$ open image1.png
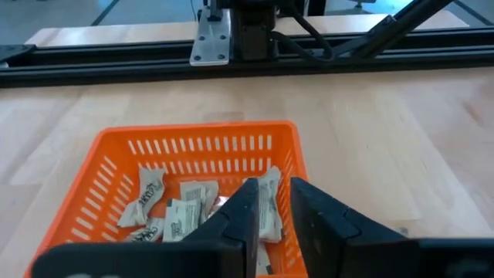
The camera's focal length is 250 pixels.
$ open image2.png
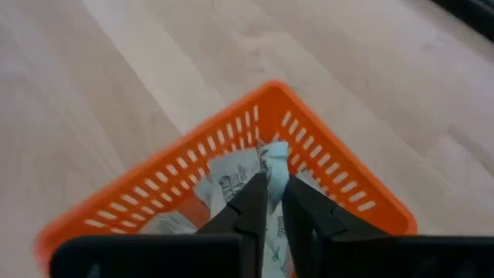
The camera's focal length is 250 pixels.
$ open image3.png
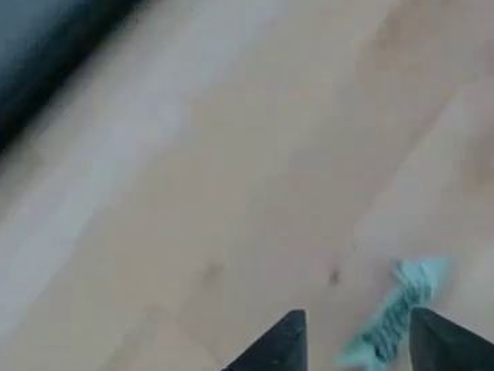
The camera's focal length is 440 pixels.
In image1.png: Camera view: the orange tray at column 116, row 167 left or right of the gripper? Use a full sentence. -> Compared with the jaws, the orange tray at column 116, row 167 is off to the left.
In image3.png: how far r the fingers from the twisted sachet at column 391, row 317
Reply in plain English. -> Distance from the fingertips to the twisted sachet at column 391, row 317: 5.4 centimeters.
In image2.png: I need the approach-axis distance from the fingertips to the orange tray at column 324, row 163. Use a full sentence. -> The forward distance from the fingertips along the gripper's axis to the orange tray at column 324, row 163 is 4.1 centimeters.
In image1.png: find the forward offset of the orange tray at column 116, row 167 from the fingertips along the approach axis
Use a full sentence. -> Ignoring sideways offset, the orange tray at column 116, row 167 is ahead of the fingertips along the gripper's axis by 8.2 centimeters.
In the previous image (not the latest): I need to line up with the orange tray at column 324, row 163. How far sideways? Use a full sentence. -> Relative to the jaws, the side-to-side position of the orange tray at column 324, row 163 is 3.6 centimeters to the right.
